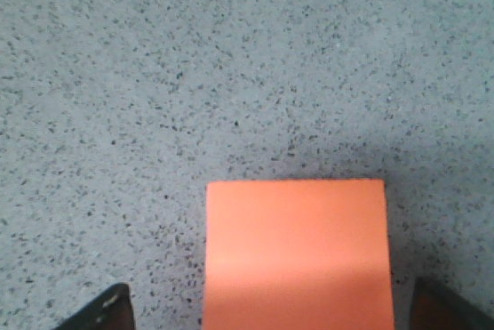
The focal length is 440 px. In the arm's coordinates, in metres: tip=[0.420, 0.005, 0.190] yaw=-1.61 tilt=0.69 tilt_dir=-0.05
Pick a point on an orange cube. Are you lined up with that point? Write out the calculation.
Orange cube: pixel (298, 278)
Going straight down, the gripper lands at: (281, 317)
Offset right in the image ≈ 0.006 m
Offset up in the image ≈ 0.012 m
Image right, in the arm's axes = (cos(yaw), sin(yaw)) = (cos(-1.61), sin(-1.61)) = (-0.039, -0.999)
Image up, in the arm's axes = (-sin(yaw), cos(yaw)) = (0.999, -0.039)
Move = offset right × image right + offset up × image up = 0.006 × (-0.039, -0.999) + 0.012 × (0.999, -0.039) = (0.012, -0.006) m
Goal = tip + move = (0.420, 0.005) + (0.012, -0.006) = (0.432, -0.001) m
Length of the move = √(0.012² + (-0.006)²) = 0.013 m
Lined up (within 0.02 m)? 0.013 < 0.02, so yes
